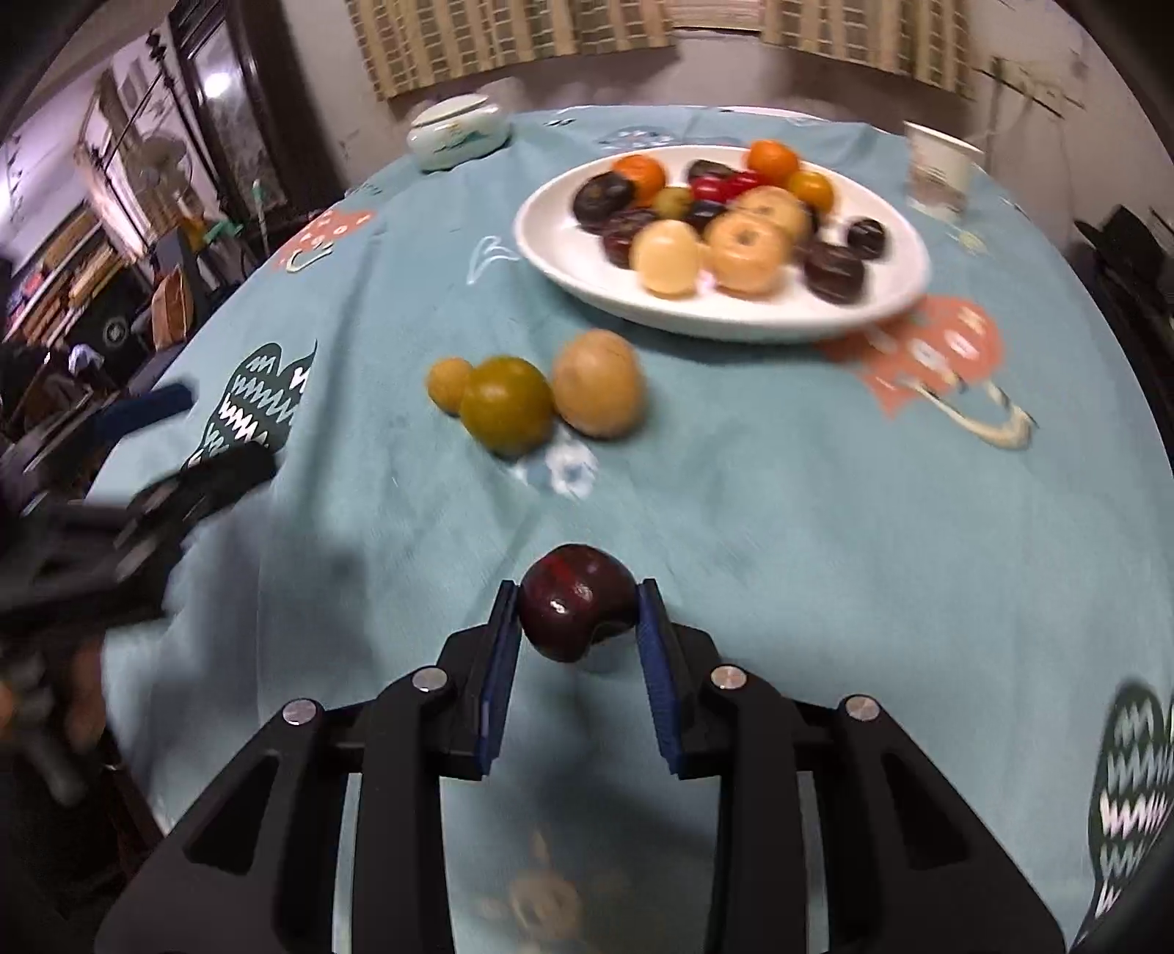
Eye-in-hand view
real distance the white oval plate near column 558, row 250 to the small yellow round fruit near column 450, row 384 - 12.1 centimeters
breadth of the tan round fruit near column 599, row 382 - 3.5 centimeters
lens-to-pale green lidded ceramic jar distance - 42.1 centimeters
viewer distance to the tan round fruit near column 599, row 382 - 16.2 centimeters
farther target (the olive-yellow round fruit near column 507, row 404, the small yellow round fruit near column 450, row 384) - The small yellow round fruit
